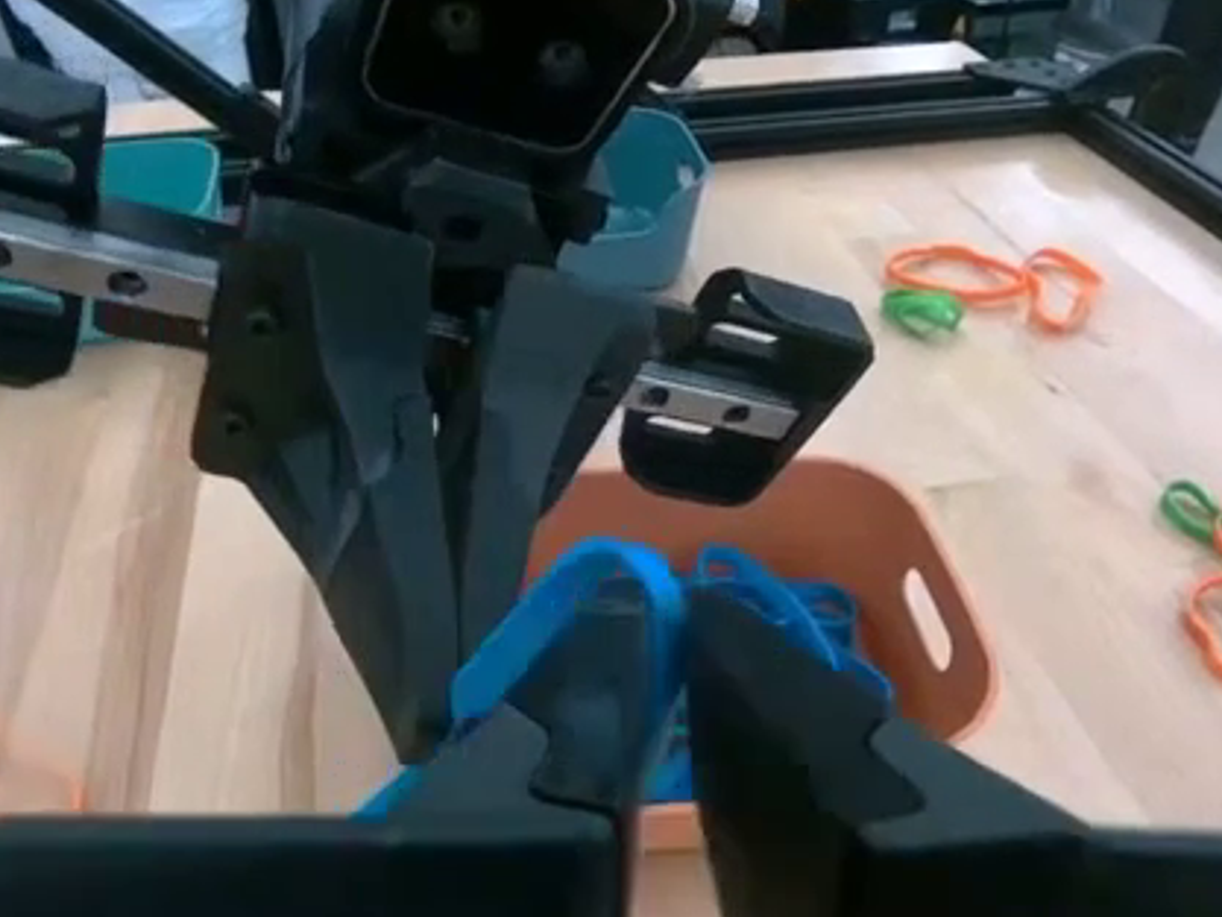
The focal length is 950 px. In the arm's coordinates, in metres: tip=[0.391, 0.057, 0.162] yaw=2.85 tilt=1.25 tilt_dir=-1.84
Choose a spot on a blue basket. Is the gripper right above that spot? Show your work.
Blue basket: at (654, 165)
Where the gripper would land: below the image
Error right in the image ≈ 0.022 m
Error up in the image ≈ 0.426 m
Image right, in the arm's axes = (cos(yaw), sin(yaw)) = (cos(2.85), sin(2.85)) = (-0.958, 0.287)
Image up, in the arm's axes = (-sin(yaw), cos(yaw)) = (-0.287, -0.958)
Move = error right × image right + error up × image up = 0.022 × (-0.958, 0.287) + 0.426 × (-0.287, -0.958) = (-0.143, -0.402) m
Target = tip + move = (0.391, 0.057) + (-0.143, -0.402) = (0.248, -0.345) m
Length of the move = √((-0.143)² + (-0.402)²) = 0.427 m
Lined up (within 0.02 m)? 0.427 ≥ 0.02, so no
